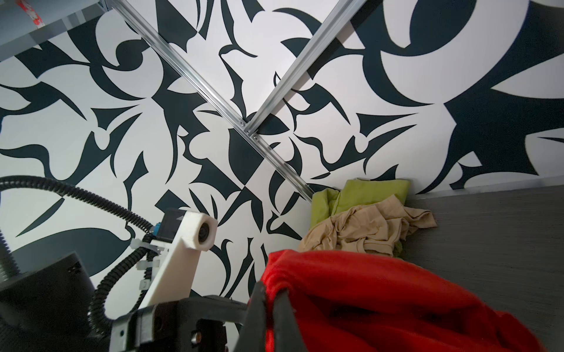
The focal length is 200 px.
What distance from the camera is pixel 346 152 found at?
54.8cm

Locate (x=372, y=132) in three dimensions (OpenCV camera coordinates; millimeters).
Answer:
(238, -101, 461)

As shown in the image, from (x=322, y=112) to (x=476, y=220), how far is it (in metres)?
0.357

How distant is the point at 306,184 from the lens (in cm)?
77.2

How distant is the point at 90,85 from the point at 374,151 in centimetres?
78.5

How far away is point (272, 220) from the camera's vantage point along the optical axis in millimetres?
715

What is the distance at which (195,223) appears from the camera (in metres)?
0.178

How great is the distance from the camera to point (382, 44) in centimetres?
33.5

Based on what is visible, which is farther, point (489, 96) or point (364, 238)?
point (364, 238)

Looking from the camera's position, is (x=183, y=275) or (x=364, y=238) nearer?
(x=183, y=275)

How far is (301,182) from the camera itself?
76.8cm

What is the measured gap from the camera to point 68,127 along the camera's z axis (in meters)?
0.510

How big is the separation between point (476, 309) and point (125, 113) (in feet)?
2.473

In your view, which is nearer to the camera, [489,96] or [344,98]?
[489,96]

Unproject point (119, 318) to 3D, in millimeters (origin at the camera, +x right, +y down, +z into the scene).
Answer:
(-95, 83, 124)

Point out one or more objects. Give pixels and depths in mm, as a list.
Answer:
- beige cloth (366, 228): 452 mm

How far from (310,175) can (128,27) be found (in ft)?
2.446

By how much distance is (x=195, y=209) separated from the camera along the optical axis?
0.608 meters
